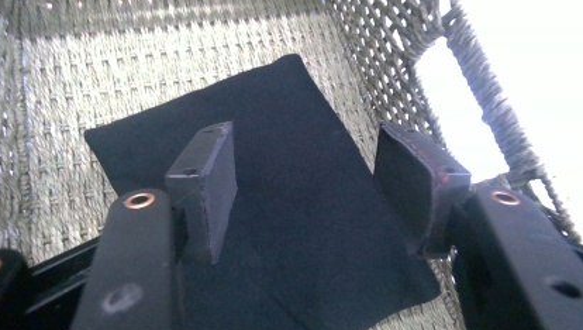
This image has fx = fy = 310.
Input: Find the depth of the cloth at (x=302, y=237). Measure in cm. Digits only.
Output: 20.7
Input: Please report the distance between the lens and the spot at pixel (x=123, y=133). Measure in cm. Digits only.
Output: 19.3
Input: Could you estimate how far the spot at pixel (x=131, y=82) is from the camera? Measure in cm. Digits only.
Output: 23.1
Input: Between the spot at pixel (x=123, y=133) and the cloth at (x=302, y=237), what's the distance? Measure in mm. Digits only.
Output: 134
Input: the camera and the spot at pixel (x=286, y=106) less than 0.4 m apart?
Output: Yes
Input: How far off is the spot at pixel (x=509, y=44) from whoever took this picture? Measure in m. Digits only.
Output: 0.318
